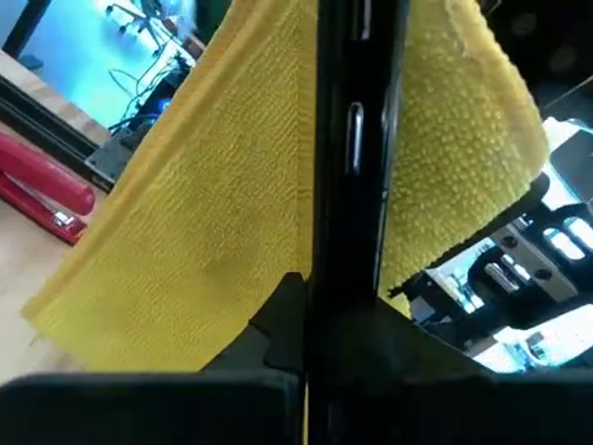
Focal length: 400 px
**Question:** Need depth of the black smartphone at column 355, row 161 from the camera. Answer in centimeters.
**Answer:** 8.2

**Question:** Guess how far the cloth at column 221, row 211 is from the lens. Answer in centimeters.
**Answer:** 13.4

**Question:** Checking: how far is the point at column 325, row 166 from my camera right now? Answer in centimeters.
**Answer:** 8.3

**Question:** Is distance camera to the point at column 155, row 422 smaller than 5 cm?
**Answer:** yes

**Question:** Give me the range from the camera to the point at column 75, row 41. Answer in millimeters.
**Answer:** 2968

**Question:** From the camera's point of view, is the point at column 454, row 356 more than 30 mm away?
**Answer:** yes

